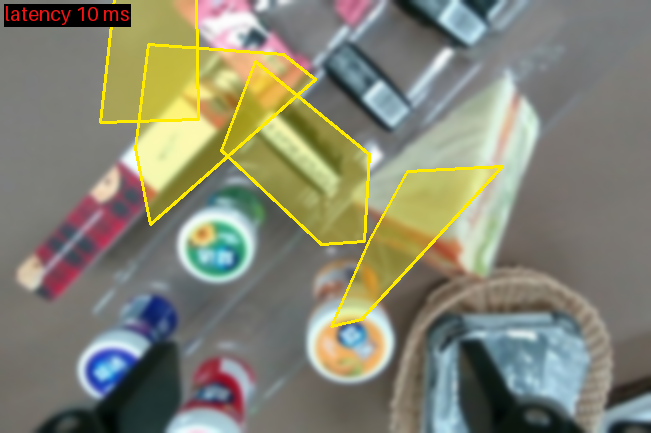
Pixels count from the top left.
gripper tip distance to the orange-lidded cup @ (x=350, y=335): 15 centimeters
